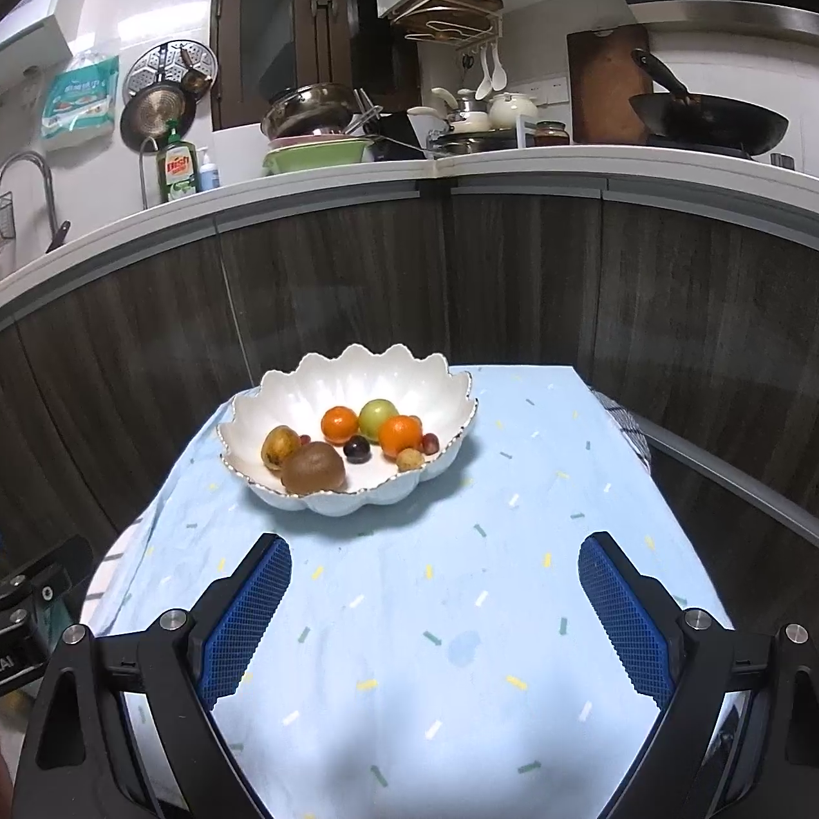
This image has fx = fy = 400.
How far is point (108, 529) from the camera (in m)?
0.581
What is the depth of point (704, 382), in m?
0.427
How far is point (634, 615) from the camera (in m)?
0.074
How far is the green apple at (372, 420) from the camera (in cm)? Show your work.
True size ~ 4.6 cm
Endpoints: (363, 434), (386, 400)
Size in pixels = sqrt((386 - 363)**2 + (434 - 400)**2) = 41 px
Distance from the camera = focal length * true size / size in pixels = 400 * 4.6 / 41 = 44.9 cm
